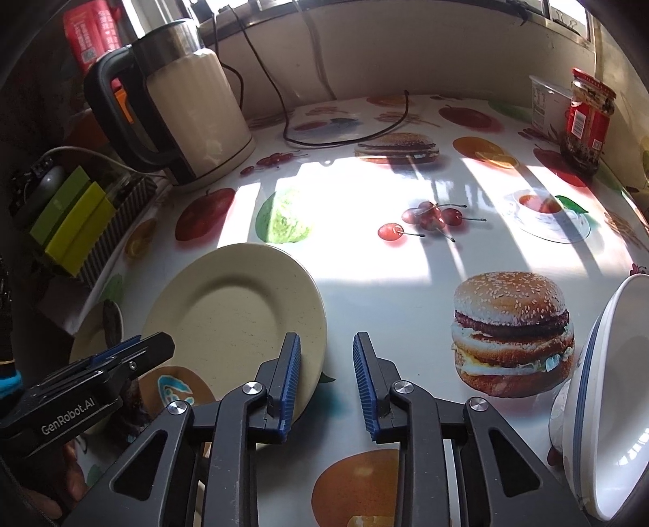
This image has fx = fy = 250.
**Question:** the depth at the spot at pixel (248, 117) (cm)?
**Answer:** It's about 41.6 cm away.

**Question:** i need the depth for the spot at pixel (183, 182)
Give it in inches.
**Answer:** The camera is 11.0 in from the spot at pixel (183, 182).

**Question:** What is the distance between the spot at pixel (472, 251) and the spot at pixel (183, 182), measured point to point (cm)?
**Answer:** Around 33.6 cm.

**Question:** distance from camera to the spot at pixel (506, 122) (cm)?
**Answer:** Roughly 24.4 cm.

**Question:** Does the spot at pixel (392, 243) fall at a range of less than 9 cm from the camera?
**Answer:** Nope

